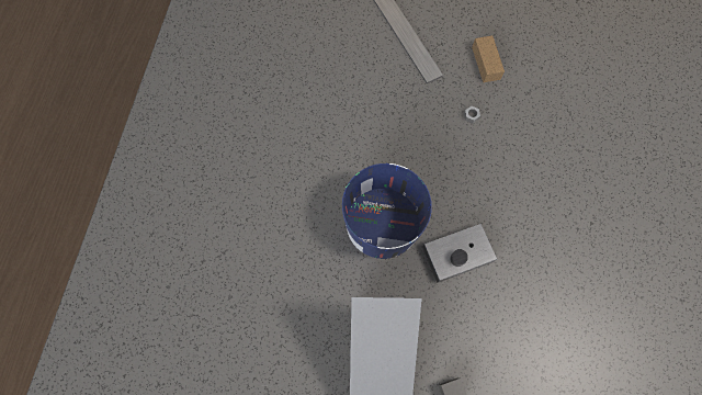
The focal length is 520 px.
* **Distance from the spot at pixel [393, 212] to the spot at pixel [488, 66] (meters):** 0.25
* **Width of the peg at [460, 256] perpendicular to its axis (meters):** 0.02
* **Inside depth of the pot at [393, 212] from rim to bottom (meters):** 0.07
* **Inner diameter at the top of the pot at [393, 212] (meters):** 0.10
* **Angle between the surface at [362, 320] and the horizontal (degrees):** 45
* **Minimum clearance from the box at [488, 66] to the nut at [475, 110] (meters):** 0.05
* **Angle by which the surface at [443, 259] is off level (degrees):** 0
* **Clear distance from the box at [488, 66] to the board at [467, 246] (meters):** 0.21
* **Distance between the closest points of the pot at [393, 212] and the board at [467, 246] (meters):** 0.01
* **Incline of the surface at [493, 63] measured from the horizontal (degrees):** 0
